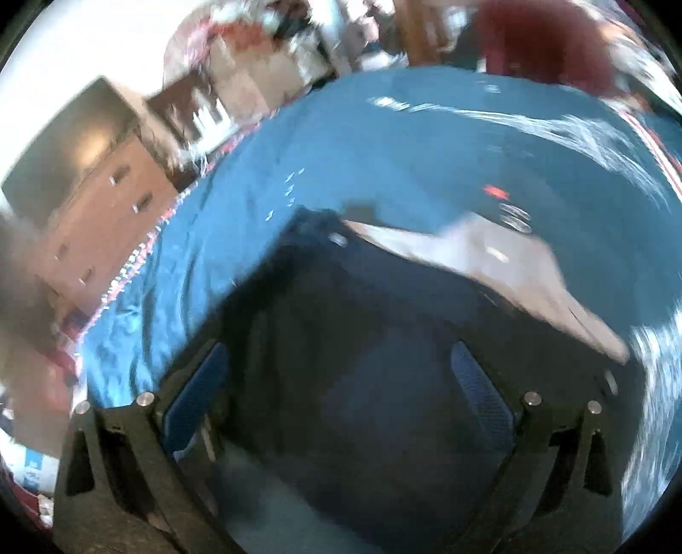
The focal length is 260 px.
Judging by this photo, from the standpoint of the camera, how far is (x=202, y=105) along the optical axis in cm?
119.6

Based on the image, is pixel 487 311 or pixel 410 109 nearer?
pixel 487 311

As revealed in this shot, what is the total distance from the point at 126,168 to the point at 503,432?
134.9 cm

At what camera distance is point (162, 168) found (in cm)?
99.7

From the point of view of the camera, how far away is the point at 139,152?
2.760 ft

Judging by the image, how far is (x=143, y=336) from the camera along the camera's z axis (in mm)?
363

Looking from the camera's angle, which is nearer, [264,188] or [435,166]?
[435,166]

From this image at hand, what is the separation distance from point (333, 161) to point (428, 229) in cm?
24.5

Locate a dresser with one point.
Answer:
[98,213]

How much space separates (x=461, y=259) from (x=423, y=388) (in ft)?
0.498

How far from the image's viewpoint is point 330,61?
1533mm

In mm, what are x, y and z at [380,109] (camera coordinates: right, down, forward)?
(112, -412, 564)

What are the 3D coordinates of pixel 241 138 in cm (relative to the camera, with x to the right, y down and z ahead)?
(-28.7, -40.3, 67.9)

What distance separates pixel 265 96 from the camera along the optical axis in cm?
120.0

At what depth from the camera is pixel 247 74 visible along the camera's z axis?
1064mm

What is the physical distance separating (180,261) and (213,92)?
53.81 inches

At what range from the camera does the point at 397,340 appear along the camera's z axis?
0.820 ft

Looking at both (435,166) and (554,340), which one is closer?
(554,340)
